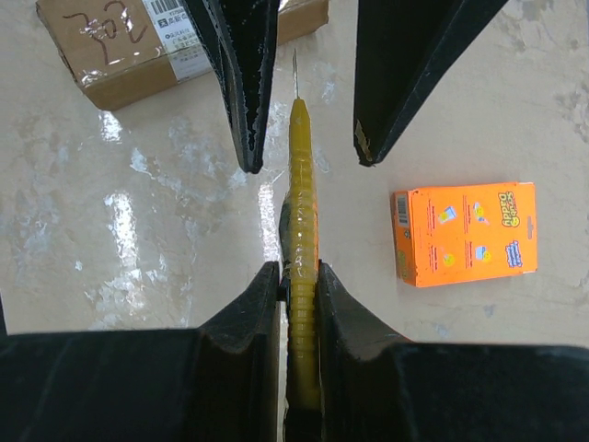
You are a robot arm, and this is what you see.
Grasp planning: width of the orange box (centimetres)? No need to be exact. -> 10 cm
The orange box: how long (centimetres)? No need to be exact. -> 16 cm
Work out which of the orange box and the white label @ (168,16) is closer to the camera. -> the white label
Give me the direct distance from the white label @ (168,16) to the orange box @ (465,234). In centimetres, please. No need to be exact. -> 35 cm
